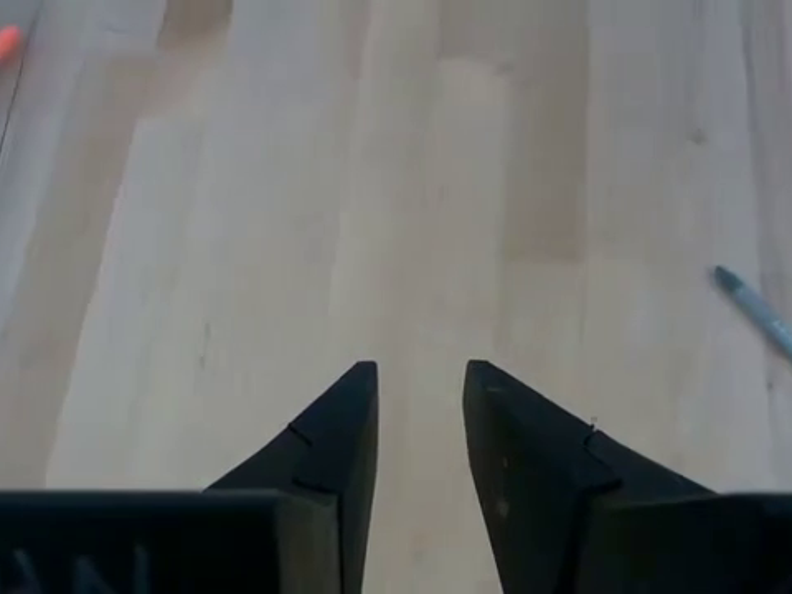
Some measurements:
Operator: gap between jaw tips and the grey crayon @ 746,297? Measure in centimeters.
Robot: Looks like 26.5 cm.
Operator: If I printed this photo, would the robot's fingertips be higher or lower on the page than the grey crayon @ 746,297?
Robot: In the photo, the robot's fingertips appear lower than the grey crayon @ 746,297.
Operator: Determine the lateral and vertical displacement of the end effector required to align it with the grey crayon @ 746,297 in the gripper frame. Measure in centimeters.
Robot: The gripper should go 19.4 cm to the right and 4.1 cm down.
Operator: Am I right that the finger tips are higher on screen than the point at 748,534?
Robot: Yes.
